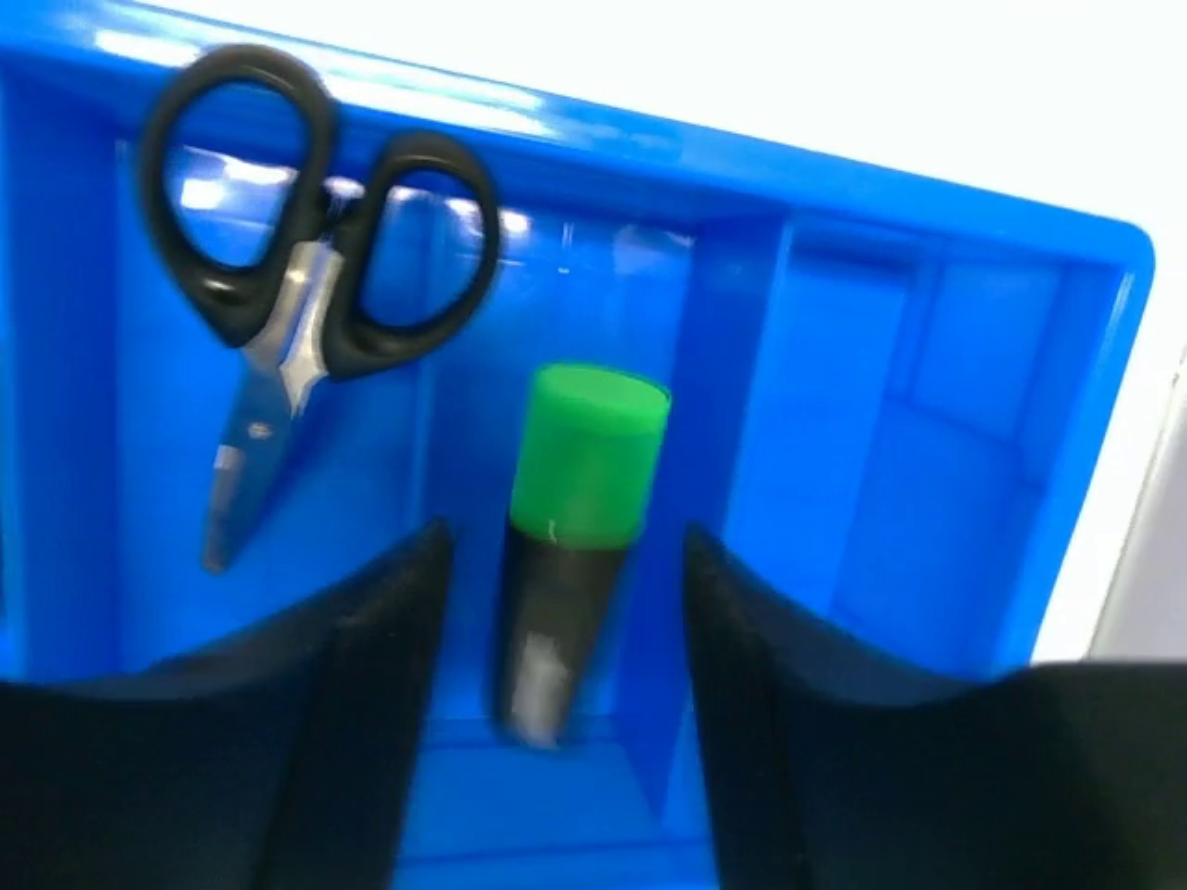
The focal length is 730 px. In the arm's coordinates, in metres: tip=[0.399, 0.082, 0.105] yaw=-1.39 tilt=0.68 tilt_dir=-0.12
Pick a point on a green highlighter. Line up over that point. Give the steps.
Green highlighter: pixel (588, 436)
Where the gripper would land: (548, 510)
Error right in the picture ≈ 0.009 m
Error up in the picture ≈ 0.018 m
Picture right, in the arm's axes = (cos(yaw), sin(yaw)) = (cos(-1.39), sin(-1.39)) = (0.180, -0.984)
Picture up, in the arm's axes = (-sin(yaw), cos(yaw)) = (0.984, 0.180)
Move = error right * picture right + error up * picture up = 0.009 * (0.180, -0.984) + 0.018 * (0.984, 0.180) = (0.019, -0.006) m
Goal = tip + move = (0.399, 0.082) + (0.019, -0.006) = (0.418, 0.076) m
Length of the move = sqrt(0.019^2 + (-0.006)^2) = 0.01992 m
Already lined up (within 0.02 m)? 0.01992 < 0.02, so yes
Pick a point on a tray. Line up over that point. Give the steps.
Tray: pixel (926, 369)
Where the gripper would land: (548, 510)
Error right in the picture ≈ 0.137 m
Error up in the picture ≈ 0.023 m
Picture right, in the arm's axes = (cos(yaw), sin(yaw)) = (cos(-1.39), sin(-1.39)) = (0.180, -0.984)
Picture up, in the arm's axes = (-sin(yaw), cos(yaw)) = (0.984, 0.180)
Move = error right * picture right + error up * picture up = 0.137 * (0.180, -0.984) + 0.023 * (0.984, 0.180) = (0.047, -0.131) m
Goal = tip + move = (0.399, 0.082) + (0.047, -0.131) = (0.446, -0.049) m
Length of the move = sqrt(0.047^2 + (-0.131)^2) = 0.139 m
Already lined up (within 0.02 m)? 0.139 >= 0.02, so no
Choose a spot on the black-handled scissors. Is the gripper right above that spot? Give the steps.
Black-handled scissors: pixel (306, 241)
Where the gripper would land: (548, 510)
Error right in the picture ≈ -0.046 m
Error up in the picture ≈ 0.058 m
Picture right, in the arm's axes = (cos(yaw), sin(yaw)) = (cos(-1.39), sin(-1.39)) = (0.180, -0.984)
Picture up, in the arm's axes = (-sin(yaw), cos(yaw)) = (0.984, 0.180)
Move = error right * picture right + error up * picture up = -0.046 * (0.180, -0.984) + 0.058 * (0.984, 0.180) = (0.049, 0.056) m
Goal = tip + move = (0.399, 0.082) + (0.049, 0.056) = (0.448, 0.138) m
Length of the move = sqrt(0.049^2 + 0.056^2) = 0.074 m
Lined up (within 0.02 m)? 0.074 >= 0.02, so no
